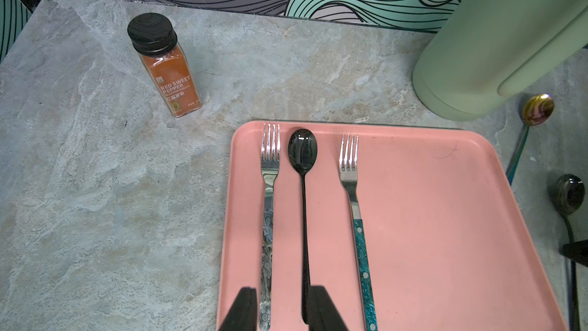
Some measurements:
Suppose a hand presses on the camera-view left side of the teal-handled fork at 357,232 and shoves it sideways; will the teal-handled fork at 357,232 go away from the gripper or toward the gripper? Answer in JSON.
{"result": "away from the gripper"}

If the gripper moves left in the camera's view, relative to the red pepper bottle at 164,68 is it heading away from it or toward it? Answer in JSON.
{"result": "toward it"}

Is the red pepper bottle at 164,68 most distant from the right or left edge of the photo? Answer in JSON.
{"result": "right"}

